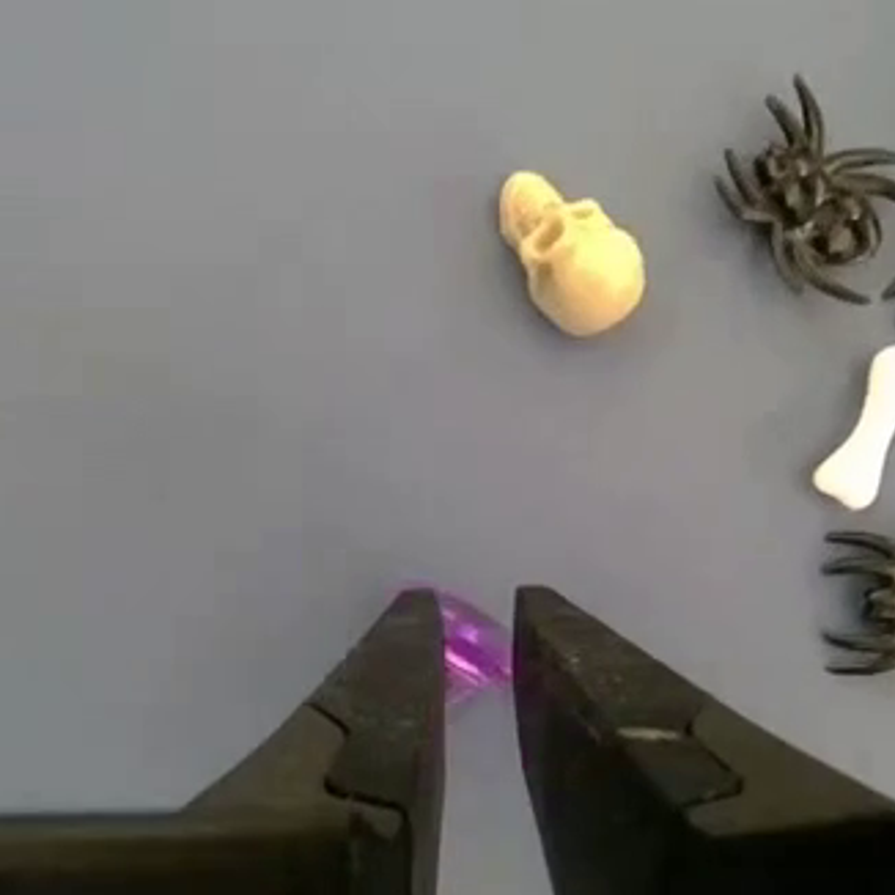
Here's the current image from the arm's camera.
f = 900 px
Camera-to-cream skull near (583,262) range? 12.0 cm.
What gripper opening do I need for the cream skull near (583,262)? 1.4 cm.
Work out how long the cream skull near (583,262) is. 2.5 cm.
